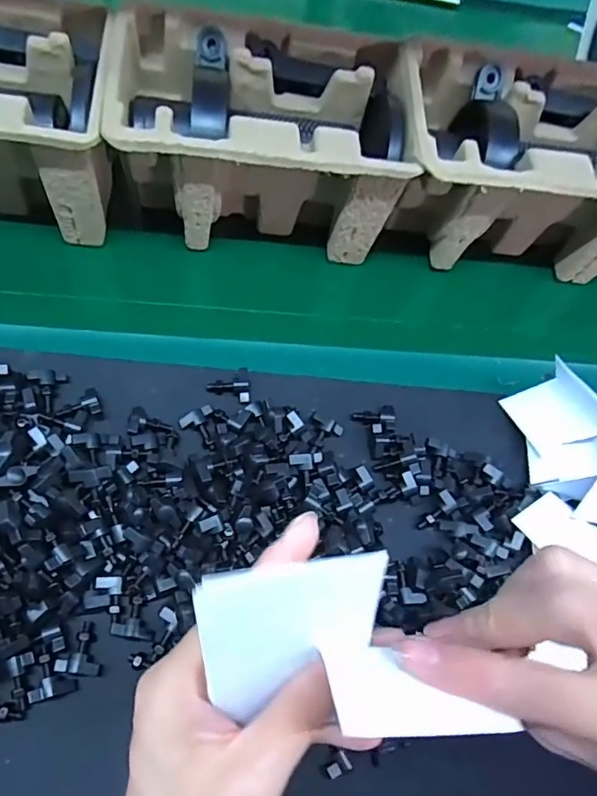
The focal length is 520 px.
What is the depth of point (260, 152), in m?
0.37
